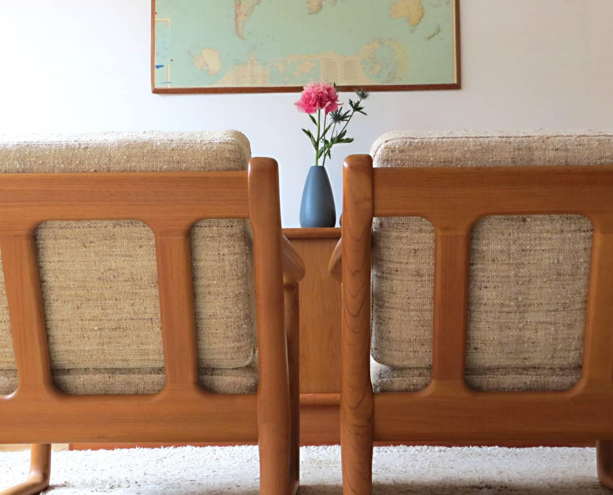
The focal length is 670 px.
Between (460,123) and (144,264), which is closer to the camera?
(144,264)

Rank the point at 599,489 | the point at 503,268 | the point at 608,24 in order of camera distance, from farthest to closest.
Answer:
the point at 608,24 > the point at 599,489 > the point at 503,268

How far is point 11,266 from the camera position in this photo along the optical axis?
3.65 ft

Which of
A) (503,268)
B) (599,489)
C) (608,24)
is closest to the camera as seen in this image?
(503,268)

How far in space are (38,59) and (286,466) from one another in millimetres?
2145

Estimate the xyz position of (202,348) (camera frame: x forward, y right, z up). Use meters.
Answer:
(1.16, -0.18, -0.17)

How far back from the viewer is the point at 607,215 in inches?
41.9

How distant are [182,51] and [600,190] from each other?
1.96 meters

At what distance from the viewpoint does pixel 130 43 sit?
2657mm

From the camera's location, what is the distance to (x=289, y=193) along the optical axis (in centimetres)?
259

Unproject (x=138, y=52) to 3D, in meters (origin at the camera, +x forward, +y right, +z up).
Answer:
(2.65, -0.66, 0.77)

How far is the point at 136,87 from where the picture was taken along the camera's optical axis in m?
2.65

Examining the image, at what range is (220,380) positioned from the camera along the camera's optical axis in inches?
46.0

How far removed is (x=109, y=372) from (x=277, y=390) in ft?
0.99

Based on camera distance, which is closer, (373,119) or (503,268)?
(503,268)

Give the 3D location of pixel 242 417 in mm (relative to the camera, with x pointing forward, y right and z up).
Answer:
(1146, -110, -290)

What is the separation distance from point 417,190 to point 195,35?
6.01 ft

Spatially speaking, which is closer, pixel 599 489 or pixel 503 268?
pixel 503 268

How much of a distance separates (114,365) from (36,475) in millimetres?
560

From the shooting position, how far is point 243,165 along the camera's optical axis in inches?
44.2

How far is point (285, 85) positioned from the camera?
260cm

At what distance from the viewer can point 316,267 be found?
2.07 metres

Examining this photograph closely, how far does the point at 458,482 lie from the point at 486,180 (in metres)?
0.82
